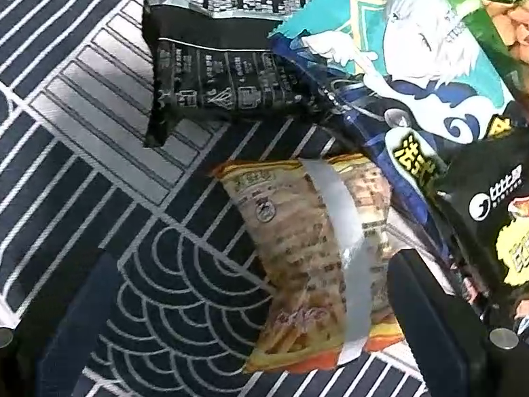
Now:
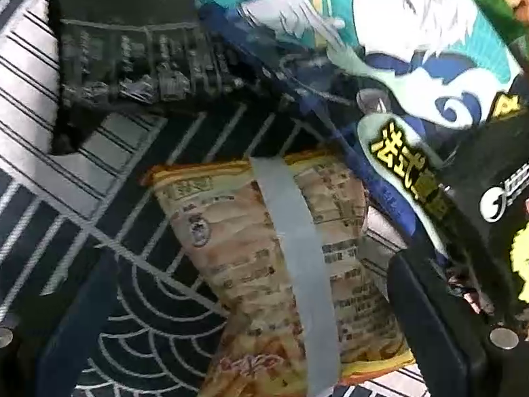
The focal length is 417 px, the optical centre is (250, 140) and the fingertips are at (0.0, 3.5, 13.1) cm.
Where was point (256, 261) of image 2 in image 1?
[312, 231]
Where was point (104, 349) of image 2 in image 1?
[165, 319]
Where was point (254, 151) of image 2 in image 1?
[299, 154]
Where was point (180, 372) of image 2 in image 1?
[229, 340]
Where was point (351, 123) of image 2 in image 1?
[380, 134]
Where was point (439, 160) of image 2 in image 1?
[445, 167]
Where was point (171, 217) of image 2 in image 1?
[239, 202]
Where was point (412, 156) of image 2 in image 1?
[425, 162]
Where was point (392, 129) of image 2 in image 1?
[410, 140]
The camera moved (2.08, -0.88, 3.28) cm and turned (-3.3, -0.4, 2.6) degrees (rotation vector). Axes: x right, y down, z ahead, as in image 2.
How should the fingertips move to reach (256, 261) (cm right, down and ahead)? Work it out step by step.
Same point in image 1: (312, 231)
Lens distortion: small
Without the rotation = (312, 231) rotated by (3.3, 0.4, -2.6) degrees = (318, 203)
Disparity in x = 318 - 256 = 62 px
Pixels from centre = 318 - 250 = 68 px
Depth = (focal length * move right - pixels from centre * move ahead) / disparity = (417 * 2.08 - 68 * 3.28) / 62 = (867.36 - 223.04) / 62 = 644.32 / 62 = 10.4 cm
Right of the camera = (x - centre x) * depth / focal length = (256 - 250) * 10.4 / 417 = 0.1 cm
Down from the camera = (y - centre y) * depth / focal length = (261 - 140) * 10.4 / 417 = 3.0 cm
From the fingertips = (right, down, depth) - fingertips = (0.1, 3.0, 10.4) - (0.0, 3.5, 13.1) = (0.1, -0.5, -2.7) cm
Between the fingers? maybe
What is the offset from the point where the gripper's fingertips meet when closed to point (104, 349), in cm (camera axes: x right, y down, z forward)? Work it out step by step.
Same point in image 1: (165, 319)
Lens distortion: too large to triangulate
Depth ~ 12.6 cm
Right of the camera ~ -5.1 cm
Down from the camera ~ 7.3 cm
From the fingertips = (right, down, depth) - fingertips = (-5.1, 7.3, 12.6) - (0.0, 3.5, 13.1) = (-5.1, 3.8, -0.5) cm
Between the fingers? no
